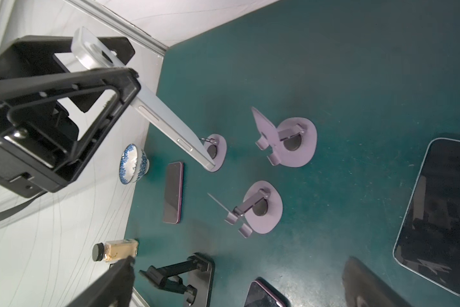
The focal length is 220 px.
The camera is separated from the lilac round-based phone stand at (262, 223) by 0.391 m.
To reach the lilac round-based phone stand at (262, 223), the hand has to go right.
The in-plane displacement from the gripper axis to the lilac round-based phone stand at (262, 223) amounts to 0.048 m right and 0.201 m down.
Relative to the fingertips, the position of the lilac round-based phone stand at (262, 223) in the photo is higher.
